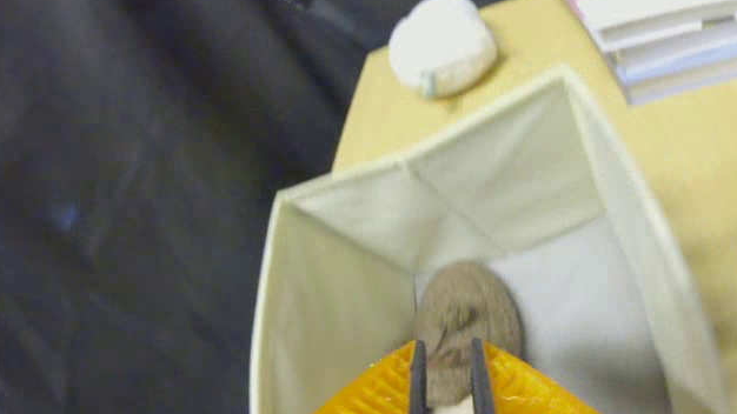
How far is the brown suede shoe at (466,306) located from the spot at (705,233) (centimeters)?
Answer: 19.7 cm
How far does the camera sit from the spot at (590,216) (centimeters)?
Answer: 25.8 cm
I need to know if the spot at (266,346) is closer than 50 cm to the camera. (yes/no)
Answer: yes
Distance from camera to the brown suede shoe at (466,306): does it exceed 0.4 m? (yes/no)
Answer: no
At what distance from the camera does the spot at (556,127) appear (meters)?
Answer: 0.183 m
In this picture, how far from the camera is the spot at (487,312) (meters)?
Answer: 0.268 m
